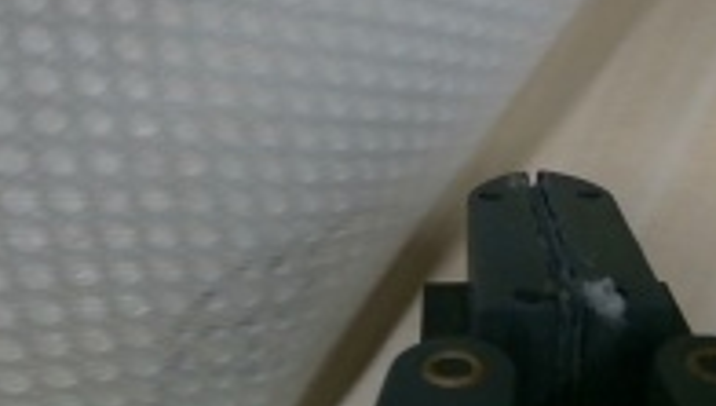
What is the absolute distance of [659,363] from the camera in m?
0.071

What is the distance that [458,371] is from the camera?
7.5 centimetres

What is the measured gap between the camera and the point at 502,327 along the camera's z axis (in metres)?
0.082

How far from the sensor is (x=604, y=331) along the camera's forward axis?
79 millimetres

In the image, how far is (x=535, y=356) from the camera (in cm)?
8.1
